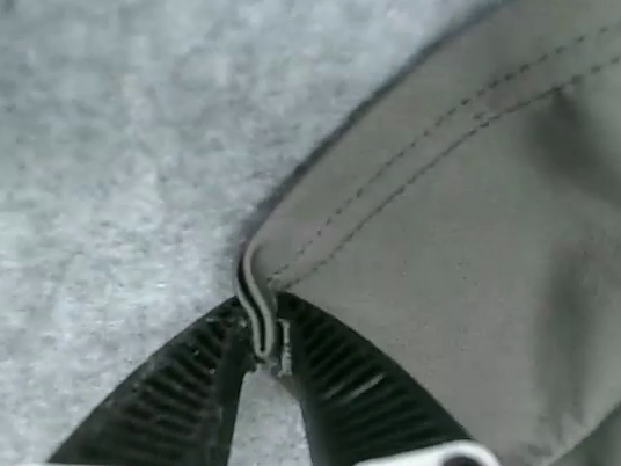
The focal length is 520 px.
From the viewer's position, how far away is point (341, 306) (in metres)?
0.12

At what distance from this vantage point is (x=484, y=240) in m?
0.12

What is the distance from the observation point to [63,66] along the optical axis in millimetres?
92

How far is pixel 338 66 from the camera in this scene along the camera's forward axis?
0.10m

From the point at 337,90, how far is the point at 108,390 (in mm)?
89

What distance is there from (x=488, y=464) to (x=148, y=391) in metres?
0.06

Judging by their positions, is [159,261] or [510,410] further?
[510,410]

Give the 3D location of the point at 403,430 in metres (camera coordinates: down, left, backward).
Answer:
(0.033, -0.015, -0.088)

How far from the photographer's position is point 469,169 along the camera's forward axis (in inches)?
4.40

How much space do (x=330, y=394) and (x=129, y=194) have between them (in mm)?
54

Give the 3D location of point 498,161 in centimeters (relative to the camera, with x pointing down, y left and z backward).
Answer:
(-1.5, -4.0, -11.2)

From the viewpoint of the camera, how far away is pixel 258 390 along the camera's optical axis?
128 mm

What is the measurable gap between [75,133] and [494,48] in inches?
3.20

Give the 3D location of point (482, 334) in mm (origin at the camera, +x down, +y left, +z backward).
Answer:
(25, -42, -128)

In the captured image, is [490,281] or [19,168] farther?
[490,281]

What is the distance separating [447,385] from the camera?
0.434 feet

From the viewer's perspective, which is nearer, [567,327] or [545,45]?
[545,45]

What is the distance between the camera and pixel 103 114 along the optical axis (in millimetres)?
96

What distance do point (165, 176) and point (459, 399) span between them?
9.1cm

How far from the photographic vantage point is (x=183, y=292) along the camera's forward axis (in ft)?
0.38

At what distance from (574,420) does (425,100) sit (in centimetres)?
9.1
